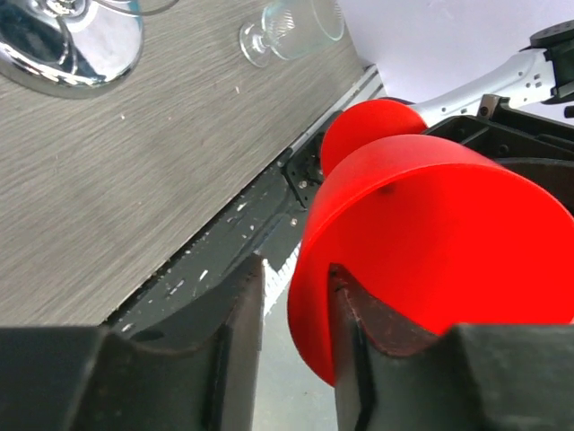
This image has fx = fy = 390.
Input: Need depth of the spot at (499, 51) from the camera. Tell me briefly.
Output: Depth: 0.654 m.
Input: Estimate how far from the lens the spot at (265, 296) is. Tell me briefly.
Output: Depth: 0.466 m.
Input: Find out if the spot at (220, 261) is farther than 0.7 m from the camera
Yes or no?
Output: no
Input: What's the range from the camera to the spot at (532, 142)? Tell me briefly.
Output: 0.206 m.
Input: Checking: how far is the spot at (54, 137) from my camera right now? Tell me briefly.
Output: Around 0.305 m.
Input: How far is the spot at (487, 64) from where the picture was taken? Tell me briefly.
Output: 0.677 m.
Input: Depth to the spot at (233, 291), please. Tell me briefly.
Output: Somewhere near 0.104 m.
